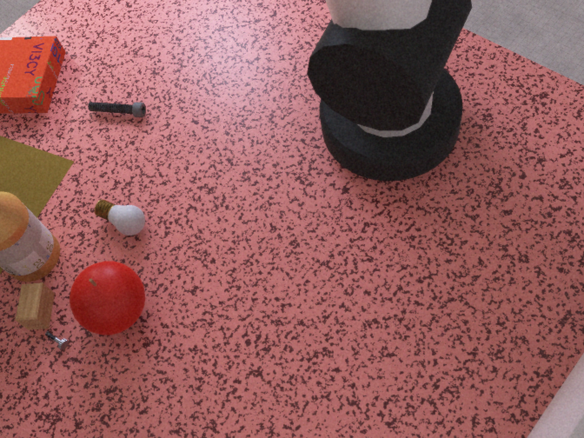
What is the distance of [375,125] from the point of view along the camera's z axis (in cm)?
57.8

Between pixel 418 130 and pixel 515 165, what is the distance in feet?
0.315

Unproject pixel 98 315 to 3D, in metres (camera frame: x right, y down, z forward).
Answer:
(-0.157, 0.078, 0.556)

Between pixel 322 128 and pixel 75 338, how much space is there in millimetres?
292

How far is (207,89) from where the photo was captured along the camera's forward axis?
0.716 meters

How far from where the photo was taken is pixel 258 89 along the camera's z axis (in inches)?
27.87

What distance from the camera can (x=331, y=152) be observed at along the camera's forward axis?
0.650m

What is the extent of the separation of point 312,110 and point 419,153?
13.1 centimetres

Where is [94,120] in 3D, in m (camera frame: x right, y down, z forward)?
(-0.206, -0.103, 0.715)

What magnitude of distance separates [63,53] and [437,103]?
1.365 feet

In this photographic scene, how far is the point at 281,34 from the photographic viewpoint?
739 millimetres

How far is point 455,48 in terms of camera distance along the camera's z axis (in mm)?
701

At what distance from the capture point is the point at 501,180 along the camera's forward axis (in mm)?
624

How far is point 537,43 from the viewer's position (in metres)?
1.577

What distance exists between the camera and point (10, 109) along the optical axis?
0.728 meters

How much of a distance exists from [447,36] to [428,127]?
103 millimetres

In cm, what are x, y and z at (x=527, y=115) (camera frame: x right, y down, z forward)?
(22.3, -9.8, 65.3)
